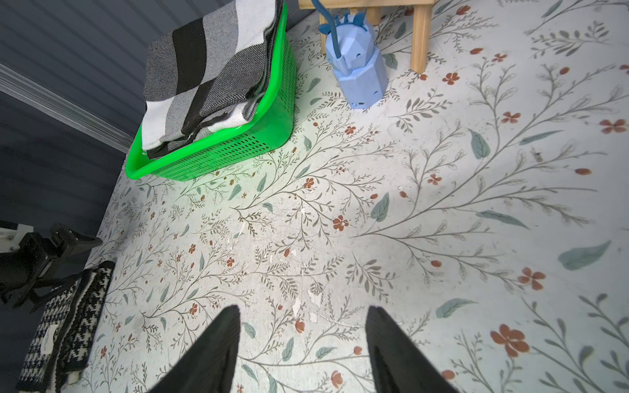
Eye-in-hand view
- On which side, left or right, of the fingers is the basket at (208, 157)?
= left
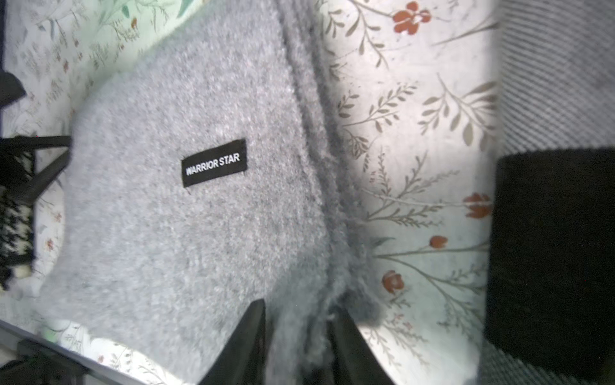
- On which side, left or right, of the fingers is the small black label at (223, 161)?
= left
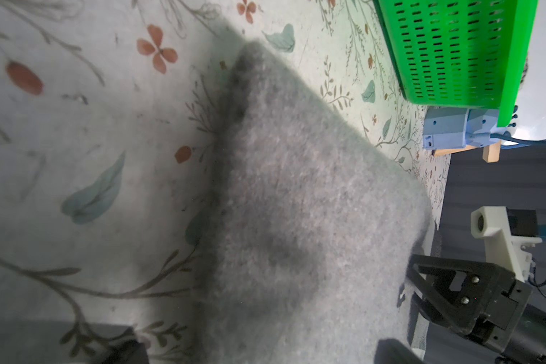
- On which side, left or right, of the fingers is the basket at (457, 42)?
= right
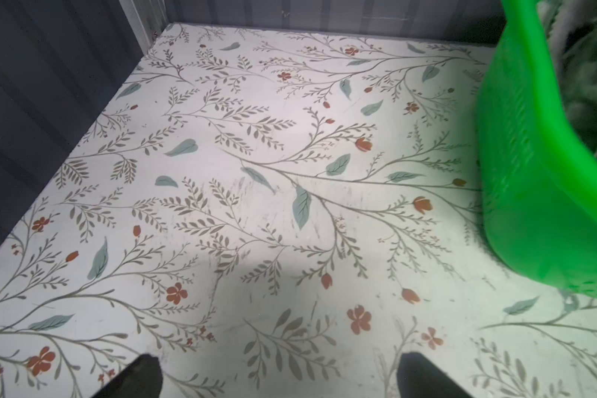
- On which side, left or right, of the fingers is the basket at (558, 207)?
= right
